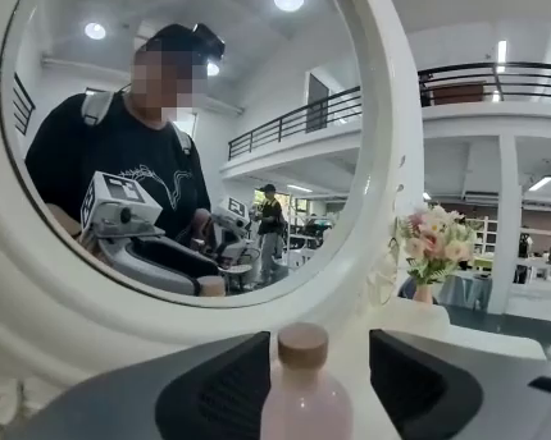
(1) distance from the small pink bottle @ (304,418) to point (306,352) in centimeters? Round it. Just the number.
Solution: 5
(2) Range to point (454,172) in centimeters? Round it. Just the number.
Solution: 298
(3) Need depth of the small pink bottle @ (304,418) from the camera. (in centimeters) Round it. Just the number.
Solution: 8
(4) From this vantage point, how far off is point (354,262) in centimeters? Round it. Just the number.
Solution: 23
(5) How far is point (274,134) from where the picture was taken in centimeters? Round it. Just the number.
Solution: 460
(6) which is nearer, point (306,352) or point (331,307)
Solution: point (306,352)
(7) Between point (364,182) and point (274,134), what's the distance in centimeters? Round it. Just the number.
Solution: 474
